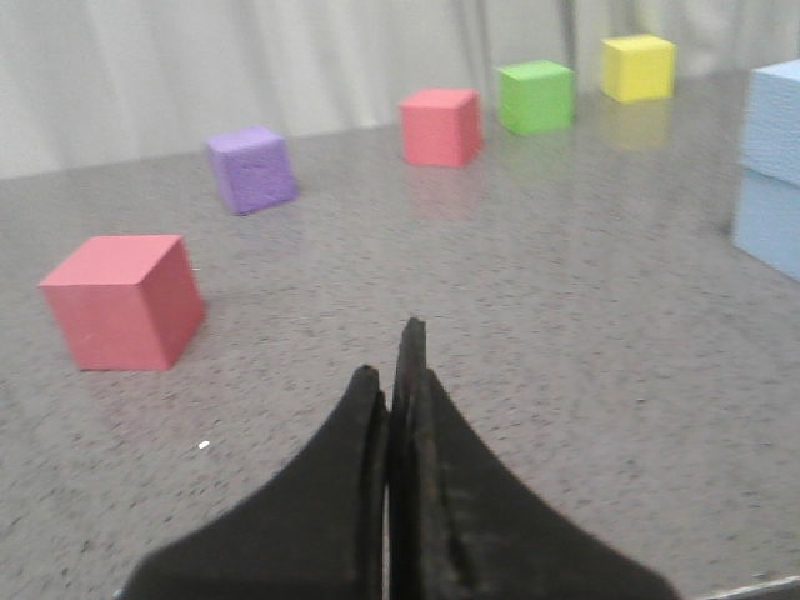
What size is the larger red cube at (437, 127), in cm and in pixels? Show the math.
Actual size: about 8.0 cm
Edge pixels: (403, 127), (480, 127)
Size in the image = 480 - 403 = 77 px
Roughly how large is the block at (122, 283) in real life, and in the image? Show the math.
Actual size: about 8.2 cm
Edge pixels: (122, 236), (122, 369)
Size in the image = 369 - 236 = 133 px
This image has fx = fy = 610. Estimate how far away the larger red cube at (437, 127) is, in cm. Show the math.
Distance = focal length * actual size / size in the image = 610 * 8.0 / 77 = 63.4 cm
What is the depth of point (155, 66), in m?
0.692
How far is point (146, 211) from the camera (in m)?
0.592
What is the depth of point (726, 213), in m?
0.464
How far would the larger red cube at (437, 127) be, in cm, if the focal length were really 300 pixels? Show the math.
Distance = focal length * actual size / size in the image = 300 * 8.0 / 77 = 31.2 cm
